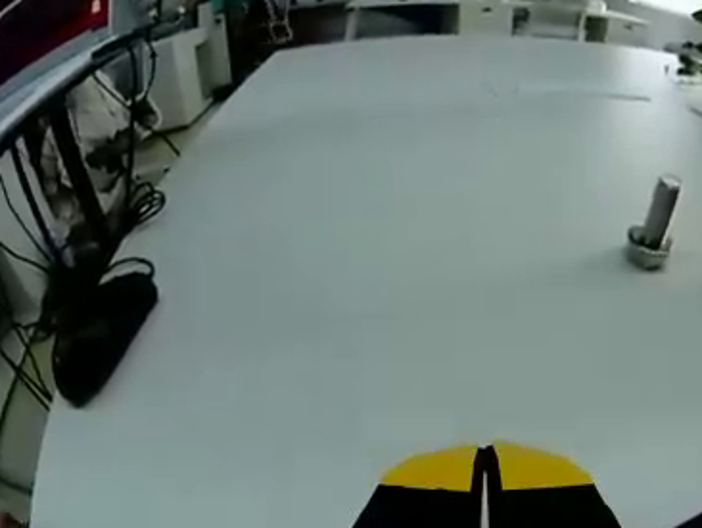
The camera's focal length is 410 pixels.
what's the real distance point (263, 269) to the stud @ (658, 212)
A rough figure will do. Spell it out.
Two hundred eighty-three millimetres

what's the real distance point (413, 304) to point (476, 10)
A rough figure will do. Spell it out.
Two thousand nine hundred fifty-six millimetres

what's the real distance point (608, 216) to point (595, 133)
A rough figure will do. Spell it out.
One hundred ninety-seven millimetres

